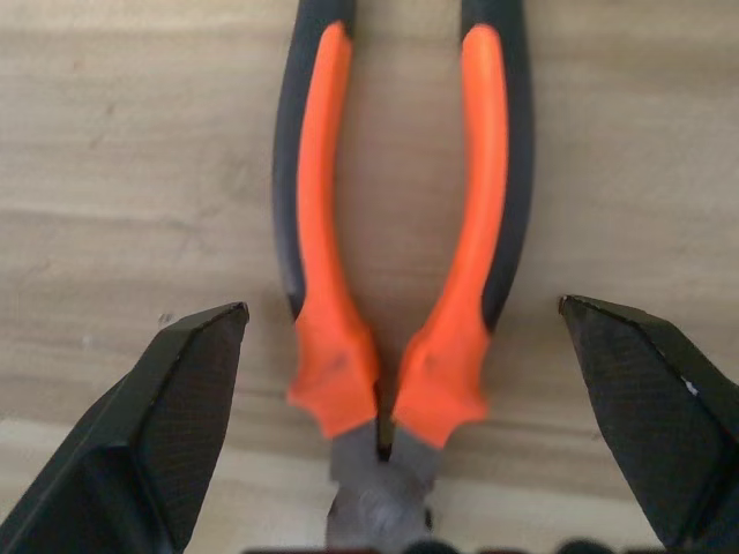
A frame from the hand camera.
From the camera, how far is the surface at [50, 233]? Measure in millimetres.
115
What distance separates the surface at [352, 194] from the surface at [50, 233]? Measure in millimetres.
80
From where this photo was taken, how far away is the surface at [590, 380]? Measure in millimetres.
91
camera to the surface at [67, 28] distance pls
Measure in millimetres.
106
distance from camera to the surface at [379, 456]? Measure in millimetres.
96
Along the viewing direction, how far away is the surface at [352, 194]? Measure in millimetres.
103
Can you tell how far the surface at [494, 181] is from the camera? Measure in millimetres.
88
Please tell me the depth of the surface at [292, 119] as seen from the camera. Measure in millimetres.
92
